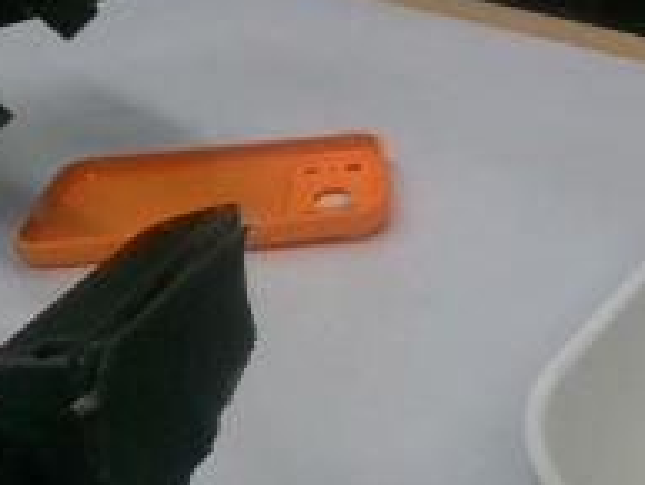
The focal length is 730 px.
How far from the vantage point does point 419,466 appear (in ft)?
0.70

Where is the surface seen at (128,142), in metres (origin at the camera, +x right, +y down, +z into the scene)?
(-0.099, -0.054, 0.408)

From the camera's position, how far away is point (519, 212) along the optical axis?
31.0 cm

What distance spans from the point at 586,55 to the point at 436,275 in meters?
0.25

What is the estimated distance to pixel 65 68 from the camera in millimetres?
508

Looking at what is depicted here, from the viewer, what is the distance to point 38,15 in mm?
357

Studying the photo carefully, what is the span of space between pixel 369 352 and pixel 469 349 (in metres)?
0.03

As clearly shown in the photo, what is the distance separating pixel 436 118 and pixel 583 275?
0.15 m

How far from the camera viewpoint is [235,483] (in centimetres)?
21.9

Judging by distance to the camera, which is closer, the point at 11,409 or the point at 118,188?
the point at 11,409

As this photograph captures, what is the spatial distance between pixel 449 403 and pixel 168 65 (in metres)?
0.34

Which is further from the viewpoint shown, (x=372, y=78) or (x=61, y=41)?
(x=61, y=41)

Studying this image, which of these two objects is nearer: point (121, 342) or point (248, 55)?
point (121, 342)

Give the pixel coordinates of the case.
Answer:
(215, 199)

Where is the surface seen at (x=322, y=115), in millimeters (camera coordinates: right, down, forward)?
(1, -71, 412)

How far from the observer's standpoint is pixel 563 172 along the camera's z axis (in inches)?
13.03

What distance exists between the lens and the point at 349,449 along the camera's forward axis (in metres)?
0.22

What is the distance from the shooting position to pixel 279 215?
0.33m
